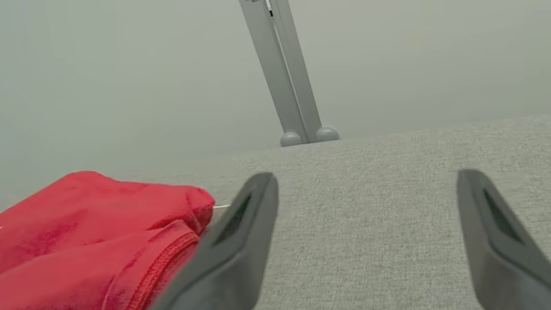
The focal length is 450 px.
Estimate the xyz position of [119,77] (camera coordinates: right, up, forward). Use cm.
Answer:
(-27.1, 13.6, 84.9)

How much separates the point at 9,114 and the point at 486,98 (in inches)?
35.31

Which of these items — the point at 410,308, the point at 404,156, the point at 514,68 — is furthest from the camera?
the point at 514,68

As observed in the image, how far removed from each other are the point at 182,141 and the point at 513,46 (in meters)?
0.596

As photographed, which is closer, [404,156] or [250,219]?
[250,219]

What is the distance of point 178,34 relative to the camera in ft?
2.526

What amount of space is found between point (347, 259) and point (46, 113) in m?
0.823

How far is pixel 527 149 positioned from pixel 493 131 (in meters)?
0.052

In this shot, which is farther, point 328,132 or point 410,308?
point 328,132

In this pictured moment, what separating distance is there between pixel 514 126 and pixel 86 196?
364 mm

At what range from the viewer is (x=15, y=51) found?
88.2 cm

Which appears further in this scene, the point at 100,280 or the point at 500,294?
the point at 100,280

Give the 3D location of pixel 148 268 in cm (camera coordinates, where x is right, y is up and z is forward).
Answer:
(-6.6, -6.0, 25.3)

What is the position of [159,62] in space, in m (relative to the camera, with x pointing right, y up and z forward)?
(-0.193, 0.158, 0.809)

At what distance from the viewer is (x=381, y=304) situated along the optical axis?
0.246m

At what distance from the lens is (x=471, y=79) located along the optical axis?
0.657 m

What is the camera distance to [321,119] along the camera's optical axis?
775 millimetres

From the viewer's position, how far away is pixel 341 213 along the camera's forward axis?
328mm

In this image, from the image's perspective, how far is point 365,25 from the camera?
2.189 ft

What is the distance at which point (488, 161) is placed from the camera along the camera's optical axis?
0.333m

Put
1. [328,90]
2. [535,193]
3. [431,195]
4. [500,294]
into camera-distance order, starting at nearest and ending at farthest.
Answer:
[500,294] → [535,193] → [431,195] → [328,90]

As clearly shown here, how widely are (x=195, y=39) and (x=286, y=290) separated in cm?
57.4

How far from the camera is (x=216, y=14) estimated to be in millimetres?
732
